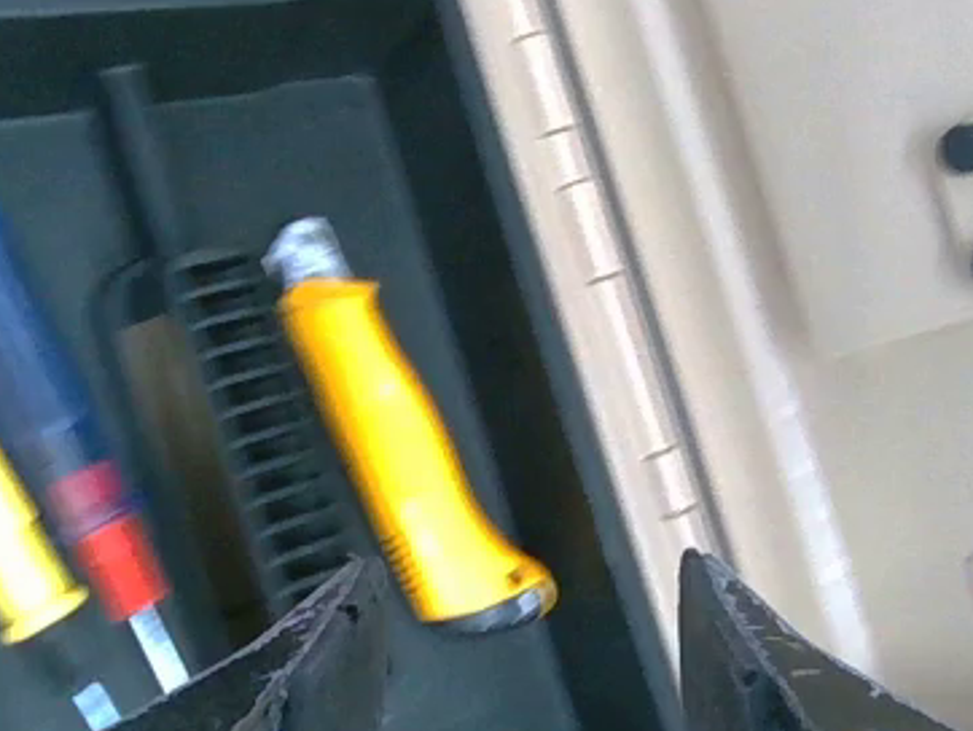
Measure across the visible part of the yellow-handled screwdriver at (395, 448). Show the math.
Real span ≈ 14.1 cm
Opposite edges: (273, 243), (502, 626)
Apparent span = √((502 − 273)² + (626 − 243)²) = 446 px
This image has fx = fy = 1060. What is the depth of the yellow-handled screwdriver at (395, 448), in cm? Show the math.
Depth = focal length × real span / apparent span = 1060 × 14.1 / 446 = 33.5 cm
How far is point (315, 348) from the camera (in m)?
0.323
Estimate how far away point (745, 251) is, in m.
0.336
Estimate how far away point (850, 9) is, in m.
0.268
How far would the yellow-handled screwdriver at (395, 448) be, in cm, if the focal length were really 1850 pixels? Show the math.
Depth = focal length × real span / apparent span = 1850 × 14.1 / 446 = 58.5 cm
